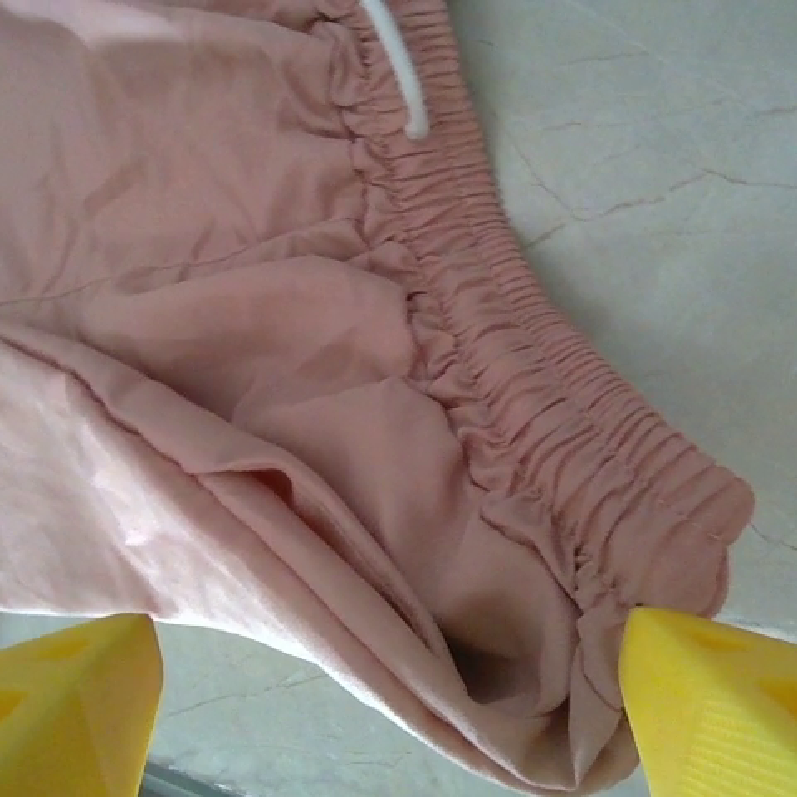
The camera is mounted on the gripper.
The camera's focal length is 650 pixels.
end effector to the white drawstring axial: 5.5 in
